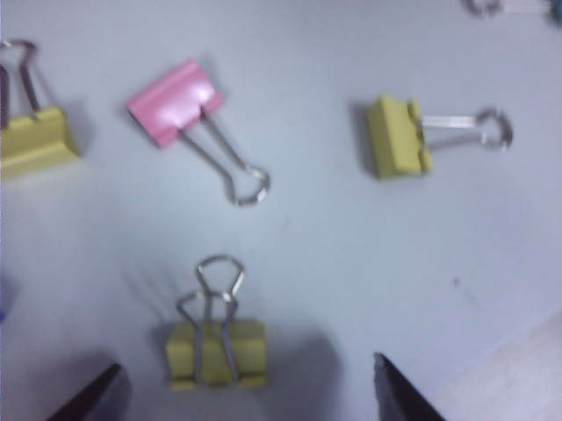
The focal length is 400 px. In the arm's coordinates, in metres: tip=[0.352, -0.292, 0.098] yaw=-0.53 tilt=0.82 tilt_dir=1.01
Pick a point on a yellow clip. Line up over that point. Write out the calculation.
Yellow clip: at (400, 153)
Spot straight below the gripper: (251, 367)
Gap right in the image ≈ 0.042 m
Gap up in the image ≈ 0.061 m
Image right, in the arm's axes = (cos(yaw), sin(yaw)) = (cos(-0.53), sin(-0.53)) = (0.863, -0.506)
Image up, in the arm's axes = (-sin(yaw), cos(yaw)) = (0.506, 0.863)
Move = gap right · image right + gap up · image up = 0.042 · (0.863, -0.506) + 0.061 · (0.506, 0.863) = (0.067, 0.031) m
Target = tip + move = (0.352, -0.292) + (0.067, 0.031) = (0.419, -0.261) m
Length of the move = √(0.067² + 0.031²) = 0.074 m
Lined up before moving (within 0.02 m)? 0.074 ≥ 0.02, so no
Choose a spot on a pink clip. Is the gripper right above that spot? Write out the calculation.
Pink clip: at (167, 109)
Spot straight below the gripper: (251, 367)
Gap right in the image ≈ -0.029 m
Gap up in the image ≈ 0.071 m
Image right, in the arm's axes = (cos(yaw), sin(yaw)) = (cos(-0.53), sin(-0.53)) = (0.863, -0.506)
Image up, in the arm's axes = (-sin(yaw), cos(yaw)) = (0.506, 0.863)
Move = gap right · image right + gap up · image up = -0.029 · (0.863, -0.506) + 0.071 · (0.506, 0.863) = (0.011, 0.076) m
Target = tip + move = (0.352, -0.292) + (0.011, 0.076) = (0.363, -0.216) m
Length of the move = √(0.011² + 0.076²) = 0.077 m
Lined up (within 0.02 m)? 0.077 ≥ 0.02, so no
